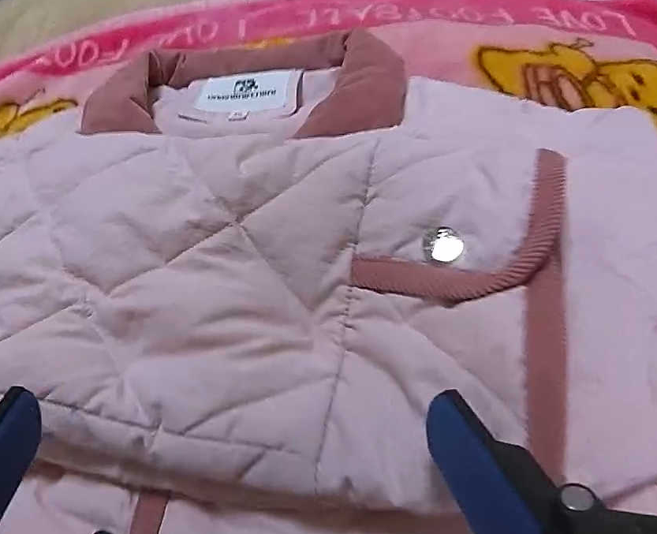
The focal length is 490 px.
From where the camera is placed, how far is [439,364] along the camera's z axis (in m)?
0.146

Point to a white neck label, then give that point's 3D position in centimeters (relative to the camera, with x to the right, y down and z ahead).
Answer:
(246,91), at (-5.8, -13.2, 34.3)

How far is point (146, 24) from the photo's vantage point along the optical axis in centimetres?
50.5

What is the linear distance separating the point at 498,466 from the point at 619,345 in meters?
0.113

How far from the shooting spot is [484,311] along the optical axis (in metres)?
0.148

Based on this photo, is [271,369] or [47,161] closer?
[271,369]

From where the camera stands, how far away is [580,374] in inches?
6.23

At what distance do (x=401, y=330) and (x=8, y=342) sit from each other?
0.492 ft

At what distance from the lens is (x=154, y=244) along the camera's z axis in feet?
0.600

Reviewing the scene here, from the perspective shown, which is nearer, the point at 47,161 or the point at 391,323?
the point at 391,323

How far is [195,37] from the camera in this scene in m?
0.468

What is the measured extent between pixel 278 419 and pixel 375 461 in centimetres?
3.4

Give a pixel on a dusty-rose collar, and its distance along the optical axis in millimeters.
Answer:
(363,75), 309 millimeters

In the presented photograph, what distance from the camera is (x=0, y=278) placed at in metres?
0.179

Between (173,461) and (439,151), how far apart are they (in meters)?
0.157

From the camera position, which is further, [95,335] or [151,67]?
[151,67]

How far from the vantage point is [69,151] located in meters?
0.233

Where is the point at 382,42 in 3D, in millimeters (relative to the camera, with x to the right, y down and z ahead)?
(47, -166, 335)

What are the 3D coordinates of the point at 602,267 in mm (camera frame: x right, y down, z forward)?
(116, 0, 180)

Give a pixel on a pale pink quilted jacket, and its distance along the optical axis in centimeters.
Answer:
[158,280], 17.4 centimeters
